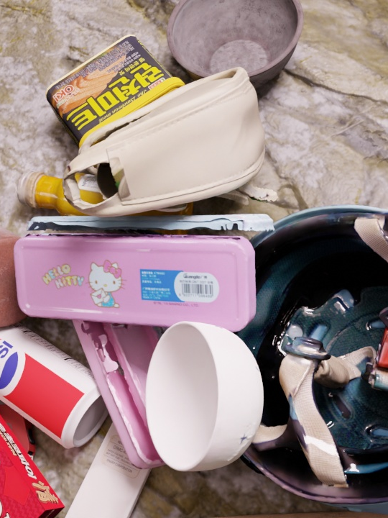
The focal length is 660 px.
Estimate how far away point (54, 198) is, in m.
0.669
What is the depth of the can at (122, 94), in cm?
73.3
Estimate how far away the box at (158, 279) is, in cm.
56.8
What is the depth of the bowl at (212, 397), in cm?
47.9
